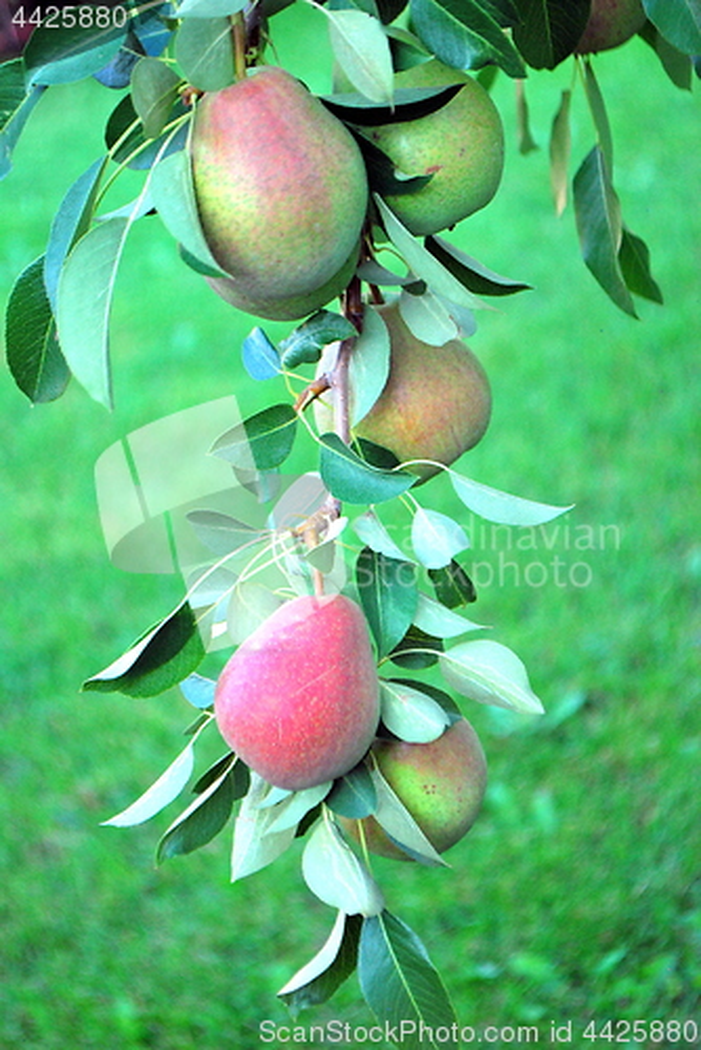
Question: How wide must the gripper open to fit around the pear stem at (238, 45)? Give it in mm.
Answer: Around 4 millimeters, I'd say.

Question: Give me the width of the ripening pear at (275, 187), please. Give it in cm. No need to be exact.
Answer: 6 centimeters

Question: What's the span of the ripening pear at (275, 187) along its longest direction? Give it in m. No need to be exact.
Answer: That's around 0.09 meters.

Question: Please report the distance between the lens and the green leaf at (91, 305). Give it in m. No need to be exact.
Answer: Somewhere near 0.67 meters.

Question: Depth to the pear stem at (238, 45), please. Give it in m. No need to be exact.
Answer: Around 0.69 meters.

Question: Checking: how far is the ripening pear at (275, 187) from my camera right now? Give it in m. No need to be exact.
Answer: Depth: 0.67 meters.

